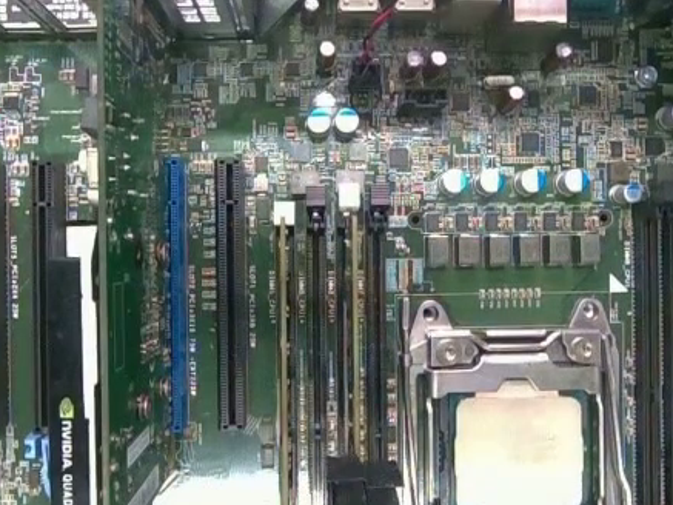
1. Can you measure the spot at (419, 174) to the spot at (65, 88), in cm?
The distance is about 12.5 cm.
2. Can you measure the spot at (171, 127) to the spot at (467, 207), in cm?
The distance is about 10.5 cm.
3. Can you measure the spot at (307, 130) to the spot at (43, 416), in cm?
The distance is about 13.0 cm.
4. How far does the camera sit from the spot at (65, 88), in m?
Maybe 0.206 m.
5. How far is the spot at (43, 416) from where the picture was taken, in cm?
It's roughly 20.0 cm from the lens.
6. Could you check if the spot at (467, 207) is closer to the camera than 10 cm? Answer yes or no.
no
